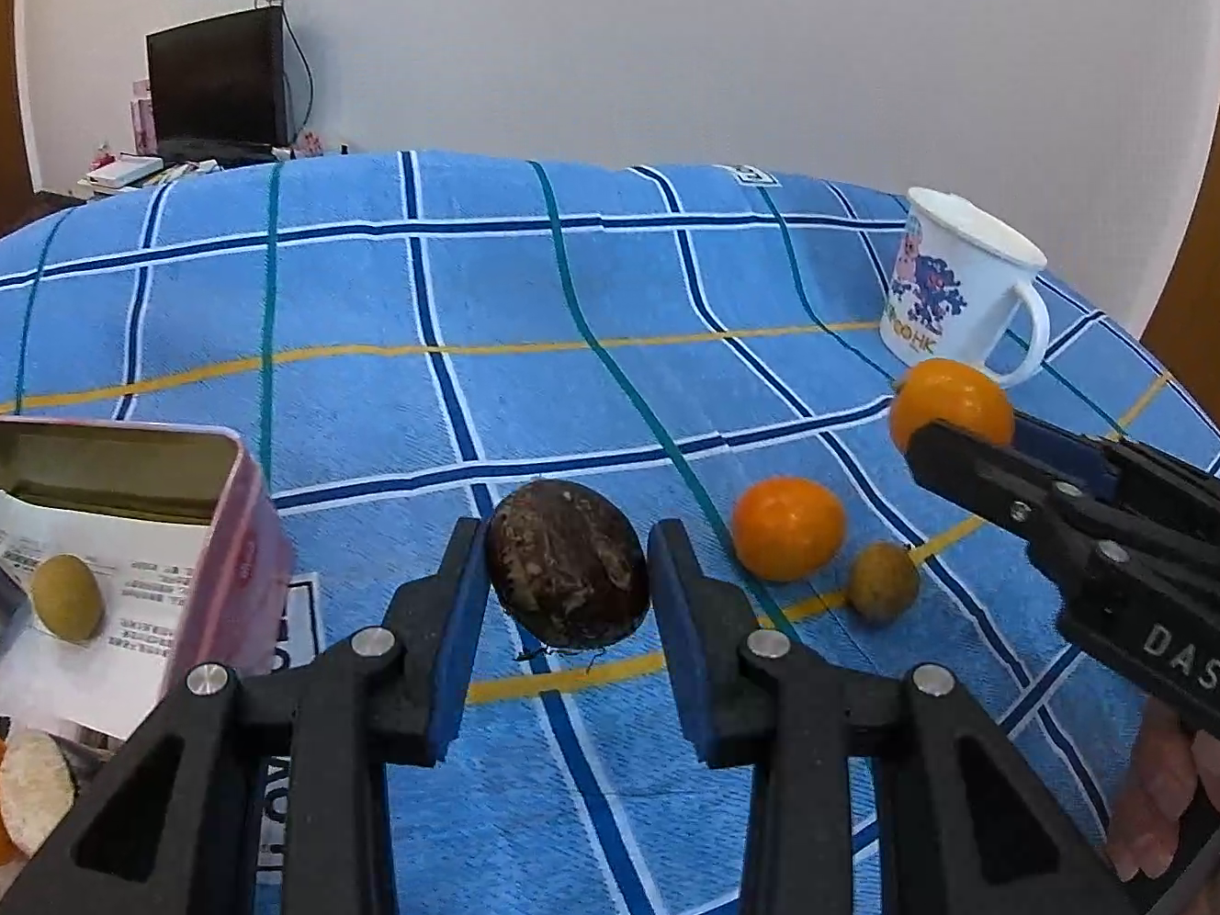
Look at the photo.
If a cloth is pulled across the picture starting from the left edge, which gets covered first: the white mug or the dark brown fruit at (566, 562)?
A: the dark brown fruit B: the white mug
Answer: A: the dark brown fruit
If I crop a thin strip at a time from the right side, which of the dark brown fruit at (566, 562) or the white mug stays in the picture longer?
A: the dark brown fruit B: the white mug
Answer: A: the dark brown fruit
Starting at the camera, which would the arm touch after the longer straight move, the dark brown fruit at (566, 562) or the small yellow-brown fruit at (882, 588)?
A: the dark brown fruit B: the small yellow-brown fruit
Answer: B: the small yellow-brown fruit
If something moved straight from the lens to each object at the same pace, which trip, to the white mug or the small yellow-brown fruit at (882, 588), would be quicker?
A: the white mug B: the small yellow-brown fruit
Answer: B: the small yellow-brown fruit
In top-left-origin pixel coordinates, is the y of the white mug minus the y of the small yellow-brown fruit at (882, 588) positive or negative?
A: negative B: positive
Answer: A: negative
